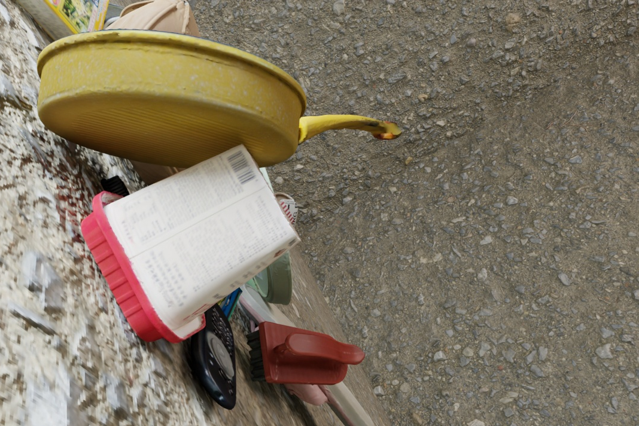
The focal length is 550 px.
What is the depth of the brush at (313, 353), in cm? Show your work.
Edge pixels: (246, 337), (364, 356)
True size parallel to the image plane: about 13.3 cm
Apparent size = sqrt((364 - 246)^2 + (356 - 337)^2) = 120 px
Distance = focal length * true size / apparent size = 550 * 13.3 / 120 = 61.0 cm
